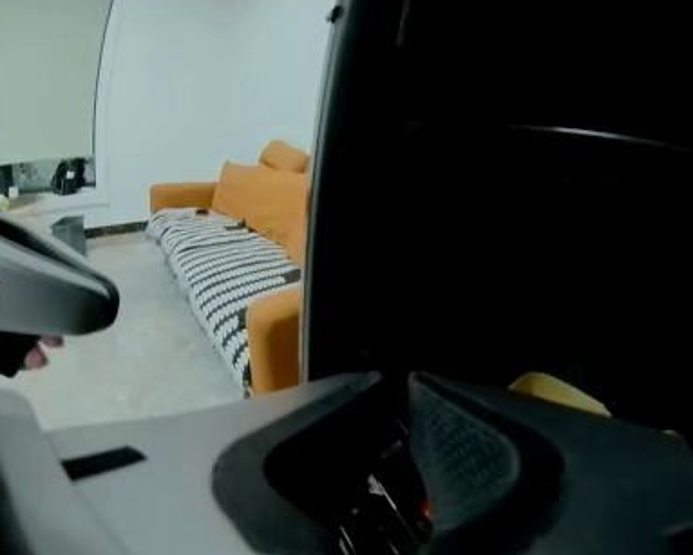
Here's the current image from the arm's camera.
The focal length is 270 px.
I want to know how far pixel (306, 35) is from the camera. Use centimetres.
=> Roughly 117.5 centimetres
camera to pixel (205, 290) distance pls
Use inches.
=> Roughly 35.5 inches
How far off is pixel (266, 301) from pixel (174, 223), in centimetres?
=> Roughly 121.1 centimetres
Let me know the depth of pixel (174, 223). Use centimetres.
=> Roughly 142.2 centimetres
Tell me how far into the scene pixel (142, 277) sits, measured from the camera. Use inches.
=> Roughly 61.9 inches
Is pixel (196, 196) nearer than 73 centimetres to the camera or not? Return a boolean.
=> False
